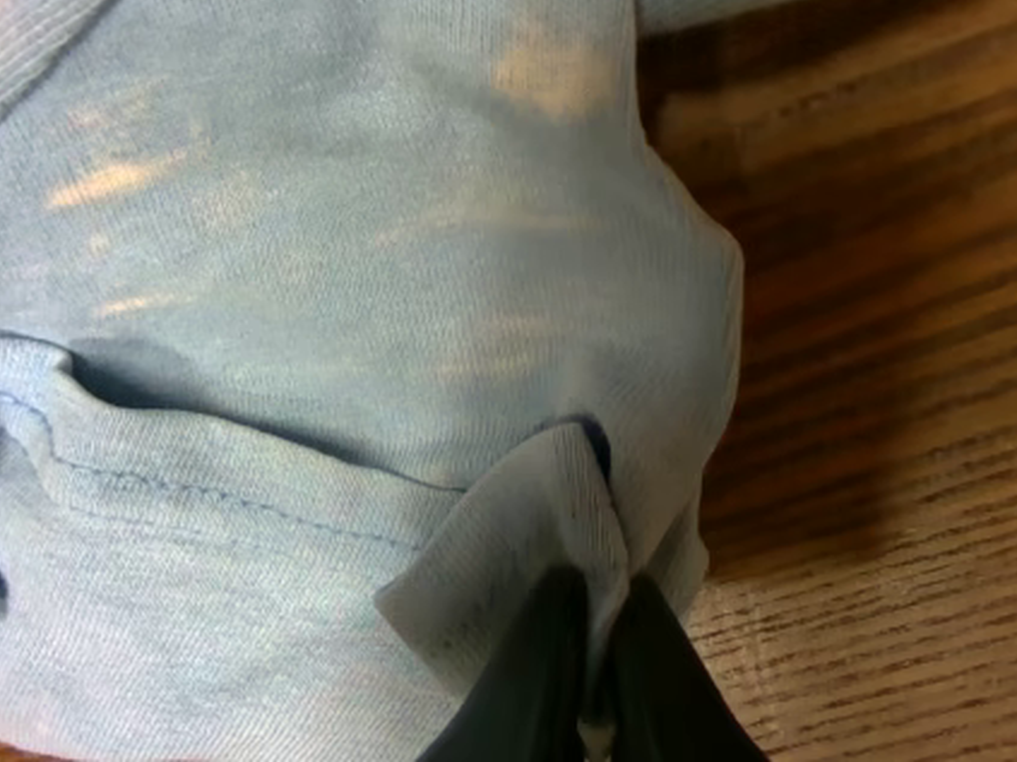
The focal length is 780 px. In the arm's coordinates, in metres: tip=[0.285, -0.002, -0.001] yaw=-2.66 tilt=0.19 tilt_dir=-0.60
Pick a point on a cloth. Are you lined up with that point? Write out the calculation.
Cloth: at (287, 270)
Going straight down, the gripper lands at: (602, 578)
Offset right in the image ≈ -0.037 m
Offset up in the image ≈ 0.041 m
Image right, in the arm's axes = (cos(yaw), sin(yaw)) = (cos(-2.66), sin(-2.66)) = (-0.886, -0.463)
Image up, in the arm's axes = (-sin(yaw), cos(yaw)) = (0.463, -0.886)
Move = offset right * image right + offset up * image up = -0.037 * (-0.886, -0.463) + 0.041 * (0.463, -0.886) = (0.052, -0.019) m
New position = tip + move = (0.285, -0.002) + (0.052, -0.019) = (0.337, -0.021) m
Length of the move = sqrt(0.052^2 + (-0.019)^2) = 0.055 m
Lined up (within 0.02 m)? 0.055 >= 0.02, so no
